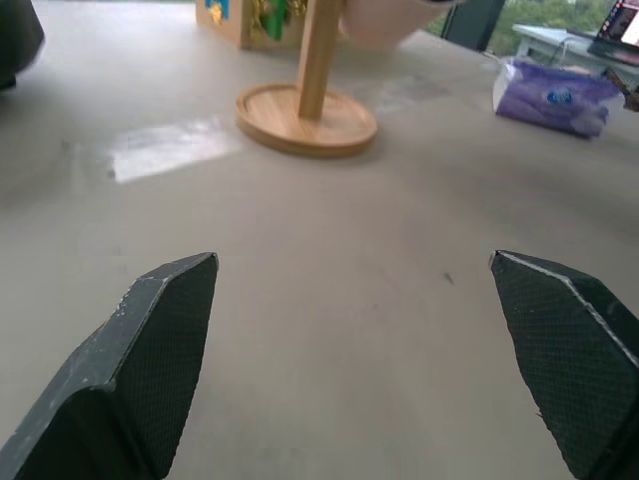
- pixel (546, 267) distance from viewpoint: 8.0cm.
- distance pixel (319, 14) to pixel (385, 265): 18.6cm.
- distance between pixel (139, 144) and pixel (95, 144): 2.7cm.
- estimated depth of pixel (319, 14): 27.5cm.
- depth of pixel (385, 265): 22.0cm.
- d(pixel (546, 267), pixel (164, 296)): 7.5cm.
